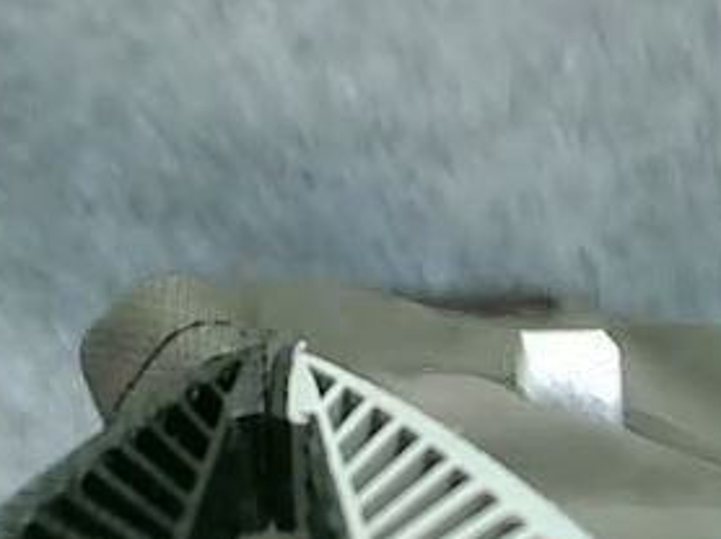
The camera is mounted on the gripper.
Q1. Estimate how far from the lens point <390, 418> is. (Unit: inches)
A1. 4.7 inches

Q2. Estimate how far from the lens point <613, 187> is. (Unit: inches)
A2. 12.8 inches

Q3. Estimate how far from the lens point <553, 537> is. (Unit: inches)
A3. 3.8 inches

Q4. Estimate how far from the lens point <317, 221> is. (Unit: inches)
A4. 12.3 inches

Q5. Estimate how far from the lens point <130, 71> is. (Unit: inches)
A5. 12.1 inches

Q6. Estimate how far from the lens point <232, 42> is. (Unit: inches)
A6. 12.3 inches

